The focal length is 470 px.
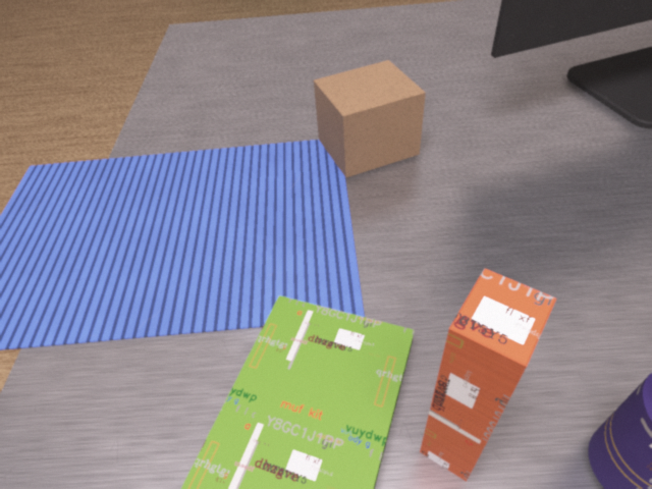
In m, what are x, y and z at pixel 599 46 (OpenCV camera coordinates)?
(0.448, -0.324, 0.763)

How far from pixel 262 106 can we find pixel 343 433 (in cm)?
51.1

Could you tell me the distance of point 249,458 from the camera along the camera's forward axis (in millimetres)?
343

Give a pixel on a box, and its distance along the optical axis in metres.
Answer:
[482, 368], 0.232 metres

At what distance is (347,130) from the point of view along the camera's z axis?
0.53m

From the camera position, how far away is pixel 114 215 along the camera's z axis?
1.831 feet

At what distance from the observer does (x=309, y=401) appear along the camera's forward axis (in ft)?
1.21

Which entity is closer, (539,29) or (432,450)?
(432,450)

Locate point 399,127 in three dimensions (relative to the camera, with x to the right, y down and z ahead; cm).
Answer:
(8.8, -13.9, 55.5)

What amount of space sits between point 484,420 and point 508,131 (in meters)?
0.46

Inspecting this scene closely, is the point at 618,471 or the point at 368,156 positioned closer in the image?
the point at 618,471

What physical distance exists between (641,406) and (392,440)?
170 mm

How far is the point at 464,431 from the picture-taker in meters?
0.29

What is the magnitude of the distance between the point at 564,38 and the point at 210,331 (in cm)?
52.4

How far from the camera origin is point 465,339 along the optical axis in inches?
8.85

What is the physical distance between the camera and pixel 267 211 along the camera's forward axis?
545mm

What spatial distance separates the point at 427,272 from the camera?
1.547 feet

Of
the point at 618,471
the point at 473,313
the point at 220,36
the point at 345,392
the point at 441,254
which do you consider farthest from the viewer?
the point at 220,36
